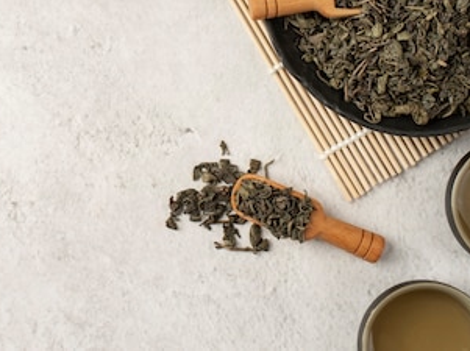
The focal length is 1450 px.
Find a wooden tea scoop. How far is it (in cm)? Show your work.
Location: (320, 225)
Edge pixels: (233, 186), (381, 251)
Size in the image = sqrt((381 - 233)^2 + (251 - 186)^2) = 162 px
Physical size ≈ 8.9 cm
Distance from the camera = focal length * physical size / size in the image = 1450 * 8.9 / 162 = 79.7 cm
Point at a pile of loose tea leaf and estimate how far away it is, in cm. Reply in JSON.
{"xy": [411, 10], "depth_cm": 74.9}
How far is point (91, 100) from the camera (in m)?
0.835
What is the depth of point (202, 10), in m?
0.829
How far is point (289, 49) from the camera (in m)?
0.772
